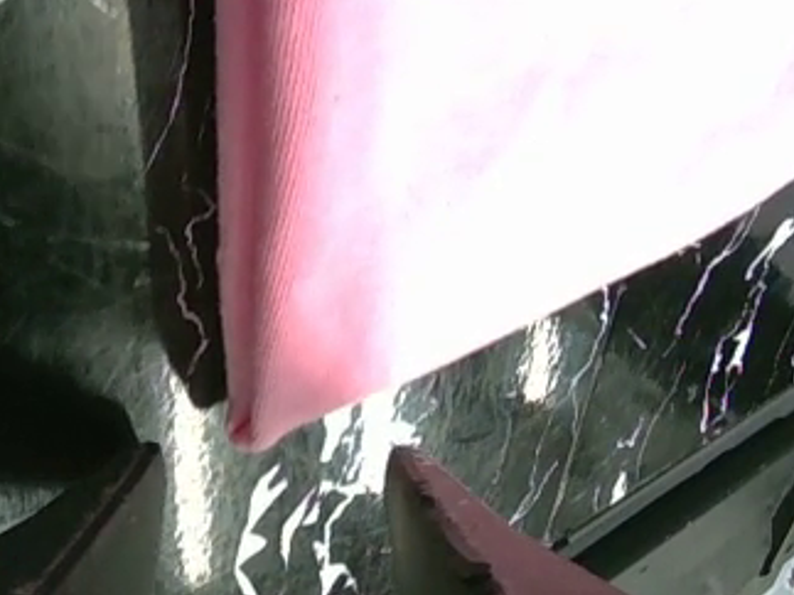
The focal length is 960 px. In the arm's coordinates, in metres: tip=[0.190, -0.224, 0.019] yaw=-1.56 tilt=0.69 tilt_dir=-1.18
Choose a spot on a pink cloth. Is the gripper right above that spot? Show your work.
Pink cloth: pixel (559, 1)
Where the gripper would land: (239, 449)
Offset right in the picture ≈ 0.050 m
Offset up in the picture ≈ 0.064 m
Picture right, in the arm's axes = (cos(yaw), sin(yaw)) = (cos(-1.56), sin(-1.56)) = (0.011, -1.000)
Picture up, in the arm's axes = (-sin(yaw), cos(yaw)) = (1.000, 0.011)
Move = offset right × picture right + offset up × picture up = 0.050 × (0.011, -1.000) + 0.064 × (1.000, 0.011) = (0.065, -0.049) m
Target = tip + move = (0.190, -0.224) + (0.065, -0.049) = (0.255, -0.273) m
Distance to move = √(0.065² + (-0.049)²) = 0.081 m
Lined up (within 0.02 m)? 0.081 ≥ 0.02, so no
